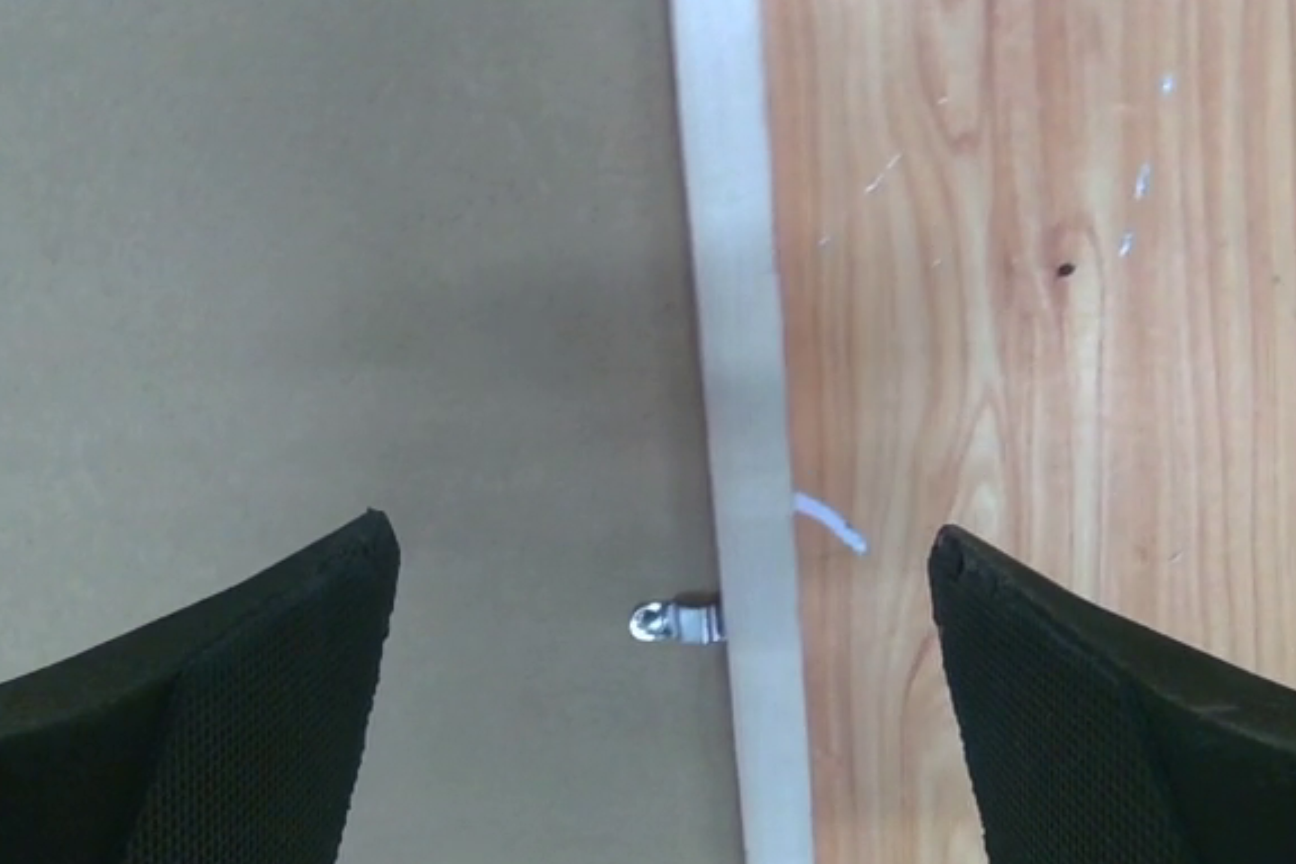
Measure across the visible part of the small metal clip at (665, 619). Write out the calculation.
True size ≈ 1.9 cm
Edges: (631, 619), (721, 619)
Apparent size = 721 − 631 = 90 px
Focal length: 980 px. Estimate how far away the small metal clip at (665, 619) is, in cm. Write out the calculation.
Distance = focal length × true size ÷ apparent size = 980 × 1.9 ÷ 90 = 20.7 cm
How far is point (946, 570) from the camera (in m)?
0.141
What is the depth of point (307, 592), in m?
0.113
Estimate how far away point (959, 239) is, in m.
0.176
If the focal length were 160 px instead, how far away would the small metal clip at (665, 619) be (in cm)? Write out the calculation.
Distance = focal length × true size ÷ apparent size = 160 × 1.9 ÷ 90 = 3.4 cm
